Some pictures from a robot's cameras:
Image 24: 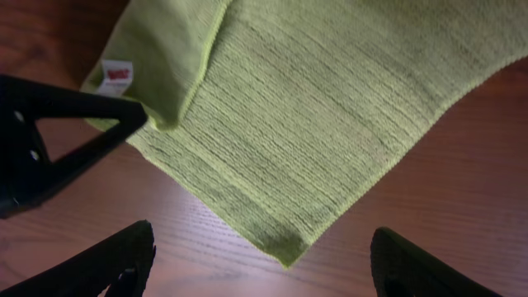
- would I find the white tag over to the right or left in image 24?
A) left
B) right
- A)
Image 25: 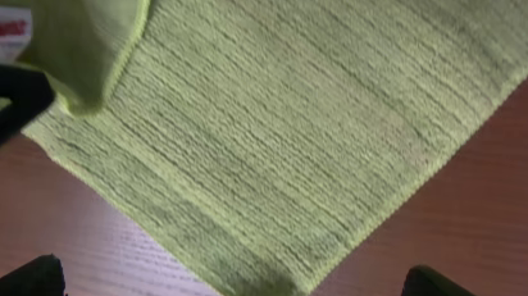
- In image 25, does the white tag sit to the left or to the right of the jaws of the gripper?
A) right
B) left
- B)
